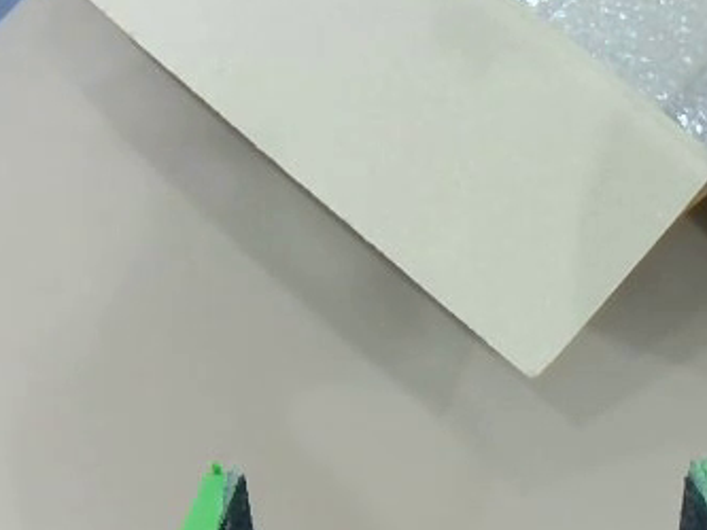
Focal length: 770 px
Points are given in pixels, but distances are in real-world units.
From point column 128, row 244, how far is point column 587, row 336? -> Straight line: 258 millimetres.
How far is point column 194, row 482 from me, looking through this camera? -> Around 395 millimetres.
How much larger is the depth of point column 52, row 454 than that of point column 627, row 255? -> About 86 millimetres.
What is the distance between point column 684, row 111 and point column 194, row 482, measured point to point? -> Close to 336 millimetres.
